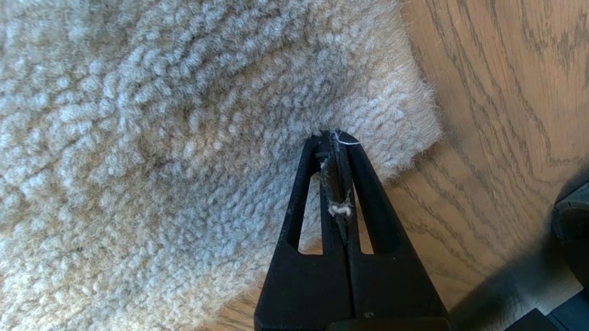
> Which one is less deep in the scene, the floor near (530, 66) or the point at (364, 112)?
The point at (364, 112)
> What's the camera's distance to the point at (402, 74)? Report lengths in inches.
5 inches
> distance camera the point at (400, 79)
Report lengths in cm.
14 centimeters
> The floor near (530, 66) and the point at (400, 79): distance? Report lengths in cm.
8 centimeters
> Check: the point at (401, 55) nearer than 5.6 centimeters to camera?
Nope
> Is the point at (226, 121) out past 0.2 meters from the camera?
Nope
